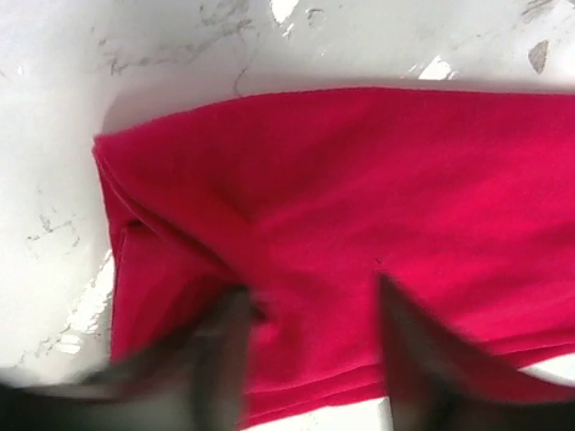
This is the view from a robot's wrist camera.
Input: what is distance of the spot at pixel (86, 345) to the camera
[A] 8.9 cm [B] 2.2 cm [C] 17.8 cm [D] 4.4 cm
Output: [C] 17.8 cm
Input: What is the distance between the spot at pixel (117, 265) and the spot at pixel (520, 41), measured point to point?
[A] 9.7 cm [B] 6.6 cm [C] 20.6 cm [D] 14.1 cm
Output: [D] 14.1 cm
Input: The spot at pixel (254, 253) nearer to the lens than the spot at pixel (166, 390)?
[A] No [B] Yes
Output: [A] No
